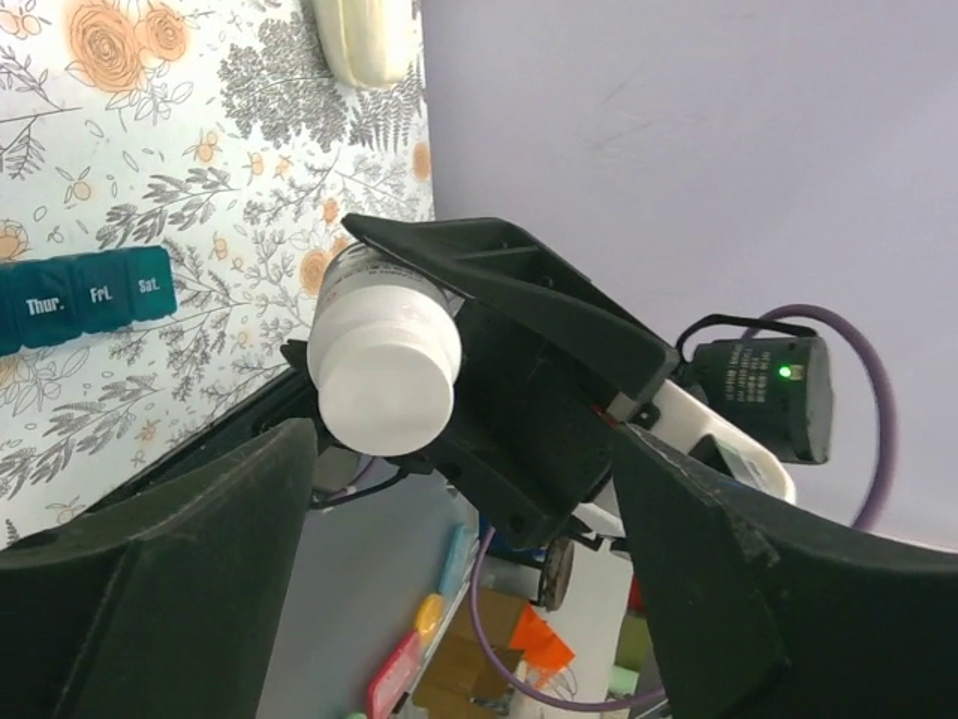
Camera-to-round white cap range (millimeters)? Roughly is fine. Format: JSON
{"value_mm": 167}
How far ahead of your fingertips is the white bottle at (383, 351), counting only the way the gripper faces (millimeters)? Roughly is fine. Format: JSON
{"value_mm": 25}
Is the round white cap to your left, gripper-wise? Format: JSON
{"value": true}
How far do I shift left or right to line up with the white bottle at (383, 351) (millimeters)? Roughly is fine. Format: JSON Positive means right.
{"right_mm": -22}
